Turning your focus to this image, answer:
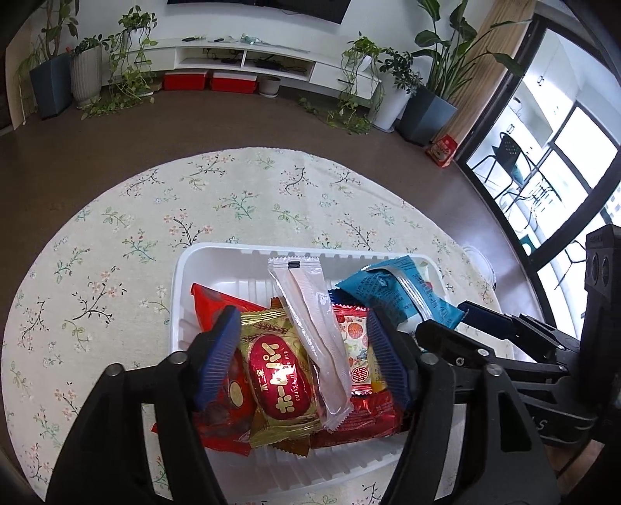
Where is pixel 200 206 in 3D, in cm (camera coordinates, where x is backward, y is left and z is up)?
(-24.8, 11.4, 4.8)

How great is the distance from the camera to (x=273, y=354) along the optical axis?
0.127 m

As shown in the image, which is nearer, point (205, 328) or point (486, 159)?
point (205, 328)

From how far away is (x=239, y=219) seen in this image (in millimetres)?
251

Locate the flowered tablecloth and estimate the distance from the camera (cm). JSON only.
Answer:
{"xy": [117, 241], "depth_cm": 19.1}

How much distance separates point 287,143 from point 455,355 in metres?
1.337

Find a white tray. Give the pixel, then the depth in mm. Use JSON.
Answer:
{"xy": [233, 249], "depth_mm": 191}

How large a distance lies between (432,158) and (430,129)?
0.279 m

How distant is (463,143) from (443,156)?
60.0 cm

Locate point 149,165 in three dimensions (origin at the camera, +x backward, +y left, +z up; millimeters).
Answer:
(-889, 701, 383)

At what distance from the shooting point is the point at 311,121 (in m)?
1.508

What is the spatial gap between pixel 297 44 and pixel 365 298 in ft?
6.757

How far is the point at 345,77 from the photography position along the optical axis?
1406mm

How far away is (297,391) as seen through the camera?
0.382ft

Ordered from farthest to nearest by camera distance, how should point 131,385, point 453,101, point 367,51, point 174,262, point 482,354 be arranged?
point 453,101
point 367,51
point 174,262
point 482,354
point 131,385

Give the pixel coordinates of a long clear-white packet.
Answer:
[314, 330]

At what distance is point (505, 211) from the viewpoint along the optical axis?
176.9 centimetres

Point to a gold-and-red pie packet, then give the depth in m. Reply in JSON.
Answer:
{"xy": [280, 373], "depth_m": 0.120}

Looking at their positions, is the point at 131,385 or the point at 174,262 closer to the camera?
the point at 131,385

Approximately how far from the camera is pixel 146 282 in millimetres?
182

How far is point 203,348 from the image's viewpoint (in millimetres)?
79
